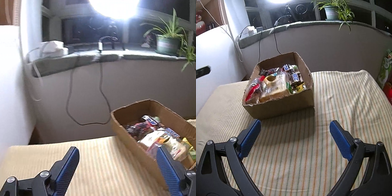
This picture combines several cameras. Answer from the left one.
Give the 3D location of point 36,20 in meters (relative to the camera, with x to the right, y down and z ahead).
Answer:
(-0.389, -0.471, 0.599)

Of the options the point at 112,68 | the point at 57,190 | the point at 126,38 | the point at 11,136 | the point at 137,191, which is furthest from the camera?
the point at 126,38

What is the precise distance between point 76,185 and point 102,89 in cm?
45.6

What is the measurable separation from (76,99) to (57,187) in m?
0.558

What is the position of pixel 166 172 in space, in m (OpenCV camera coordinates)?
(0.051, 0.056, 0.074)

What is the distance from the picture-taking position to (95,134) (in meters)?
0.725

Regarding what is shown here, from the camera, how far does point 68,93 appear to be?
59.8cm

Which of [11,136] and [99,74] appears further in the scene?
[99,74]

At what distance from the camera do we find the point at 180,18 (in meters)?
1.078

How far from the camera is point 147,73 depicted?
1.968 ft

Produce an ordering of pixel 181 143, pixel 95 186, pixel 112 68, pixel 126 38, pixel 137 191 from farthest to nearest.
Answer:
pixel 126 38 > pixel 112 68 > pixel 181 143 > pixel 95 186 > pixel 137 191

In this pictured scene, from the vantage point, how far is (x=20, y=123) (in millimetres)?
480

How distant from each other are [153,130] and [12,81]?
54.9cm

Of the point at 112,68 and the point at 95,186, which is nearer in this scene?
the point at 95,186

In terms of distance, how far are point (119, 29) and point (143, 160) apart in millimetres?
1255

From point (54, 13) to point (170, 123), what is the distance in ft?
4.216

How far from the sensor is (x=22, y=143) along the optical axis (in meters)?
0.463

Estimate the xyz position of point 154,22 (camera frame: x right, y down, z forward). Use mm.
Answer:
(564, -845, 1102)

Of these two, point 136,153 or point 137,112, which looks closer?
point 136,153

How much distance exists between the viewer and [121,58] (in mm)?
558

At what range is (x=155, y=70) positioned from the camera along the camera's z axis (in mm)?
596

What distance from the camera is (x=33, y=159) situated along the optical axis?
0.288m

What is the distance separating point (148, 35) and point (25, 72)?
3.771 ft
